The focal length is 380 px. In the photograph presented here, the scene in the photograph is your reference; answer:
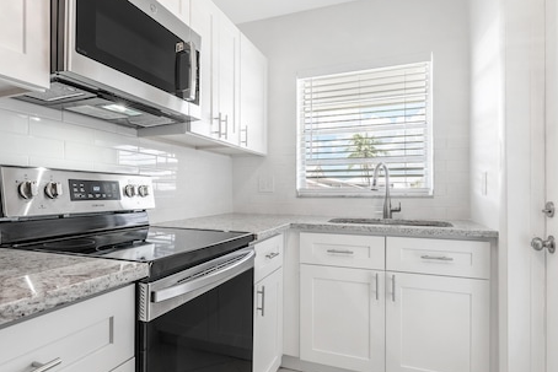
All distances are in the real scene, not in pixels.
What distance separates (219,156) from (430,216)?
1549 millimetres

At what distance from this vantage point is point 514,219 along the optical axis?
1.79 m

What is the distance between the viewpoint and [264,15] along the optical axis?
304 cm

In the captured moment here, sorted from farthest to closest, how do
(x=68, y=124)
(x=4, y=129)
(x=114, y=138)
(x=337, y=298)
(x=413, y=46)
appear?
(x=413, y=46) > (x=337, y=298) > (x=114, y=138) > (x=68, y=124) > (x=4, y=129)

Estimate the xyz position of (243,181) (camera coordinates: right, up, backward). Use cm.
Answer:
(-30, 4, -308)

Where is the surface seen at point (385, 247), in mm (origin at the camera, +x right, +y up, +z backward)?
(574, -340, -2176)

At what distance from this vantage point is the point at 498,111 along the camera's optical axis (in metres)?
1.92

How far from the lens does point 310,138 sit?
119 inches

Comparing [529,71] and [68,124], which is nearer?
[68,124]

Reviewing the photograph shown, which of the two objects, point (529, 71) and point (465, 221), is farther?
point (465, 221)

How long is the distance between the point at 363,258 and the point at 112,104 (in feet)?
5.11

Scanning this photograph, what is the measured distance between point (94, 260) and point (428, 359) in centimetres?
185

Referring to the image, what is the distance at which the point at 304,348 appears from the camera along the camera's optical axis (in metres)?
2.30

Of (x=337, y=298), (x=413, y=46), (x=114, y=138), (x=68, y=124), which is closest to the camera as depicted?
(x=68, y=124)

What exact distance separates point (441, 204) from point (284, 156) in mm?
1150

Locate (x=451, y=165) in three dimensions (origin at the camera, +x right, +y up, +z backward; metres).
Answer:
(1.12, 0.14, -2.66)

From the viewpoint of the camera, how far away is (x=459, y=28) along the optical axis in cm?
268

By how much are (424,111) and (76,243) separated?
2414mm

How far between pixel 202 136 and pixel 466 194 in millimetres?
1779

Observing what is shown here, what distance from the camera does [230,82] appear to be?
2.29 m

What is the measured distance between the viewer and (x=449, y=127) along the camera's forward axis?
267 centimetres

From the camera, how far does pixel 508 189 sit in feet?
5.91

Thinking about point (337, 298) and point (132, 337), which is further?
point (337, 298)
